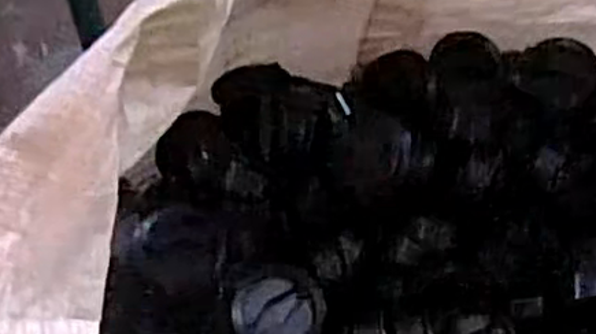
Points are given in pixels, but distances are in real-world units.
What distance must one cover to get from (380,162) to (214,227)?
5.45 inches

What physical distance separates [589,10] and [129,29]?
39.2 cm

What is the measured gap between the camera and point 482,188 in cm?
71.0

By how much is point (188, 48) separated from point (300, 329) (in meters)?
0.218

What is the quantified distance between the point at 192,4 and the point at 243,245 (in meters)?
0.194

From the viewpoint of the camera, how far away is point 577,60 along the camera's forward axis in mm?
790

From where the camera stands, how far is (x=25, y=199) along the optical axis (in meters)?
0.570

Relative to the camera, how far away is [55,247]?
59.3 cm

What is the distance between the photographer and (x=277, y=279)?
2.229 ft

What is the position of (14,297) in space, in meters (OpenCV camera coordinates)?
(-0.176, 0.082, 0.583)

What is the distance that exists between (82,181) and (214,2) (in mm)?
137

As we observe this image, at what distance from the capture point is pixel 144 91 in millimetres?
632

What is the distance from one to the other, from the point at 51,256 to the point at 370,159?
0.826 ft

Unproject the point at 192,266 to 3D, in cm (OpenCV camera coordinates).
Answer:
(-7.7, 7.4, 67.7)

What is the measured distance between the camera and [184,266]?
0.677 m

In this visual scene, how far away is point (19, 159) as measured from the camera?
0.557 meters

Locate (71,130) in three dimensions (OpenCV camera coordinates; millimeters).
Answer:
(-132, -20, 555)

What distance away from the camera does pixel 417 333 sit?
25.01 inches
